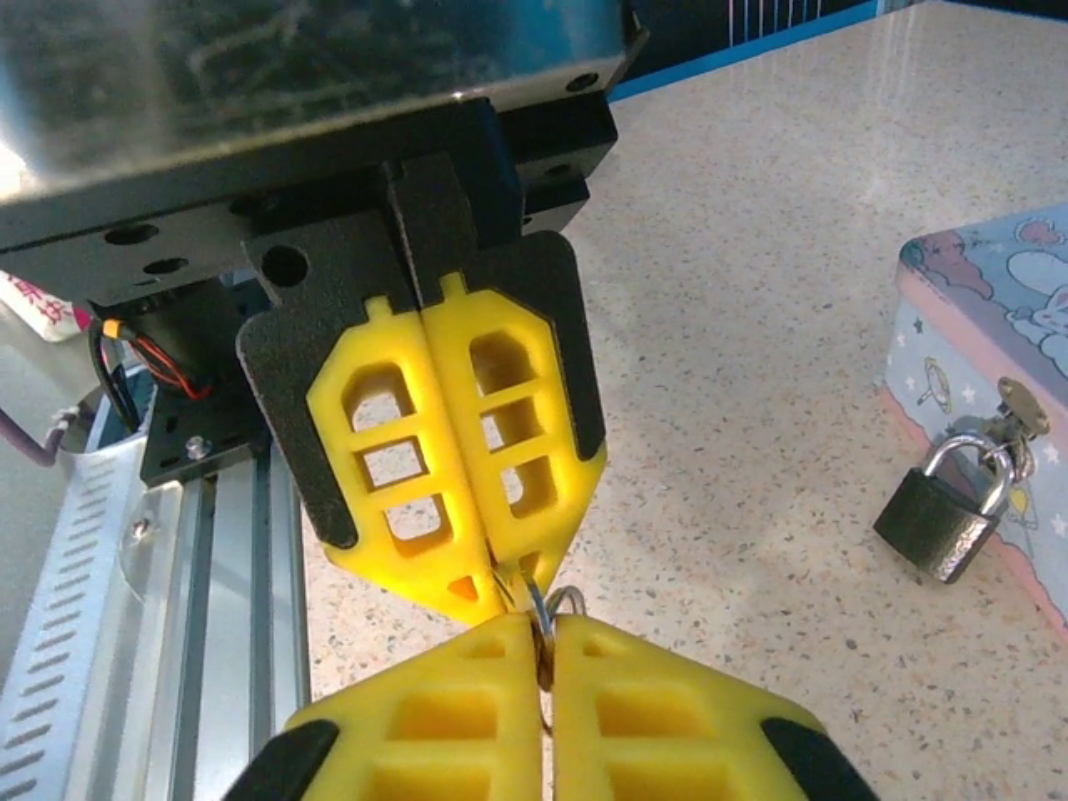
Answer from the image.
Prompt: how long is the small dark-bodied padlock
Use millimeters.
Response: It's 48 mm long.

